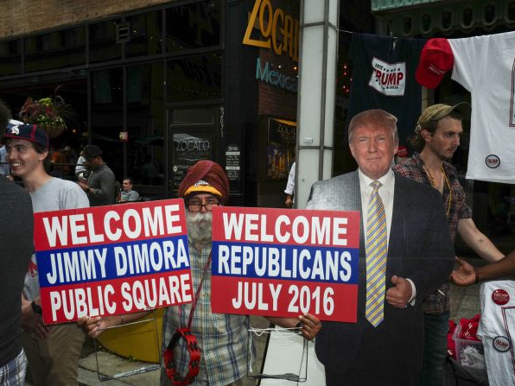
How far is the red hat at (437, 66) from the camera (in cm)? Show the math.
Endpoints: (442, 37), (429, 88)
Real size ≈ 40.3 cm
Size in the image = √((442 - 429)² + (88 - 37)²) = 53 px
Focal length ≈ 410 px
Depth = focal length · real size / size in the image = 410 · 40.3 / 53 = 311.8 cm
